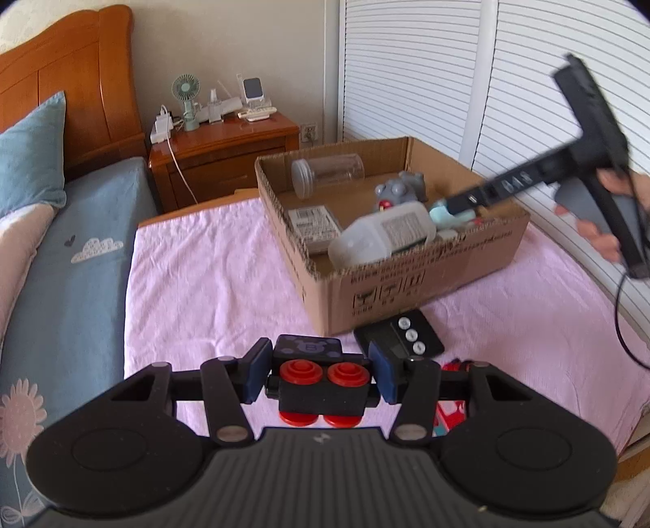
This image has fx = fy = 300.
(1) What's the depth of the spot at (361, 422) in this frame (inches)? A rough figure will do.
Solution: The depth is 8in.
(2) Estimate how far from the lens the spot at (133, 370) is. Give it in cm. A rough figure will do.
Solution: Roughly 23cm.
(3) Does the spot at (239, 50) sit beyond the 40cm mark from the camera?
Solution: Yes
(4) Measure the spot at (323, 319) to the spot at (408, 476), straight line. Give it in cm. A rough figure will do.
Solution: approx 19cm
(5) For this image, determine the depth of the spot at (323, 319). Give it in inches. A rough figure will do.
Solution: It's 9in away.
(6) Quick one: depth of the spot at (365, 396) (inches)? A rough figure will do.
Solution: Around 5in.
